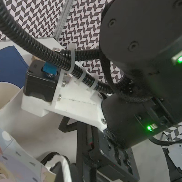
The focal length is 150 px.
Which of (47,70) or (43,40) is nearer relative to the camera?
(47,70)

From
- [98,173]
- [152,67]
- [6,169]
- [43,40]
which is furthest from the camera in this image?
[43,40]

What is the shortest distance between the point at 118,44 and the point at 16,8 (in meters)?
0.70

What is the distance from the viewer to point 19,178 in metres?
0.13

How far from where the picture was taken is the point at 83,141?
160mm

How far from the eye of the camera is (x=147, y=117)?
157 mm

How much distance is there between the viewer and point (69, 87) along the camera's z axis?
0.16 metres

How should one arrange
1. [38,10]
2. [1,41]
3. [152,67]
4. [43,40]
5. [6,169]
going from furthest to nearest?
[43,40]
[38,10]
[1,41]
[6,169]
[152,67]

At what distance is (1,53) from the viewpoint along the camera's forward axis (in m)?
0.48

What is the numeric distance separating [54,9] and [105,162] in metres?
0.85

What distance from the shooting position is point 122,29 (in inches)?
3.82

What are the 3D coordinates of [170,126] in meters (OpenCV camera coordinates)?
(0.069, 0.029, 0.160)

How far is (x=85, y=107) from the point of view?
163 millimetres

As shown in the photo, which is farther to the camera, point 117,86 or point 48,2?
point 48,2

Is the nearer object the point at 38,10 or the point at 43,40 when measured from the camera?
the point at 38,10

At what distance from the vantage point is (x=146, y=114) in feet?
0.51

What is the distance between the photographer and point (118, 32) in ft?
0.33

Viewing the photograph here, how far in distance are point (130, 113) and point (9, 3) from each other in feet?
2.19

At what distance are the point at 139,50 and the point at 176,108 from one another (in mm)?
83

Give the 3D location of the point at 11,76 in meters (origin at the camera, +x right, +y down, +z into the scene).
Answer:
(-0.252, -0.043, 0.448)

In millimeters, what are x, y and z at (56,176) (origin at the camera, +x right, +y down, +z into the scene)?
(-19, 42, 81)

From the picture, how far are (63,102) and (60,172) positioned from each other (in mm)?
77

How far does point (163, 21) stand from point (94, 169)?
130mm
